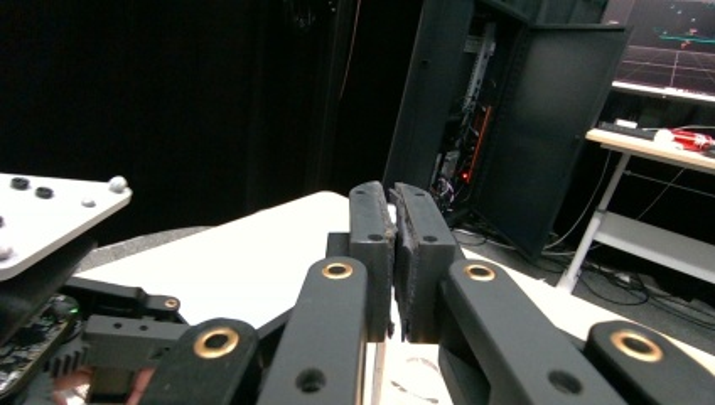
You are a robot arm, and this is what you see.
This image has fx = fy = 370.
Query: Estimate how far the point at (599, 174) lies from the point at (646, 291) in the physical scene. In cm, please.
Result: 60.7 cm.
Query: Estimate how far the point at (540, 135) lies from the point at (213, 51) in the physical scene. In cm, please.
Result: 137.4 cm.
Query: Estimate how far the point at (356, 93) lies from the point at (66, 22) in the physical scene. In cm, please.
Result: 93.4 cm.
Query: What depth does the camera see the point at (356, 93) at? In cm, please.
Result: 149.7 cm.
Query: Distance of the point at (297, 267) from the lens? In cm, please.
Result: 49.0 cm.
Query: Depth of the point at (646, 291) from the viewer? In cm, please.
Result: 173.2 cm.
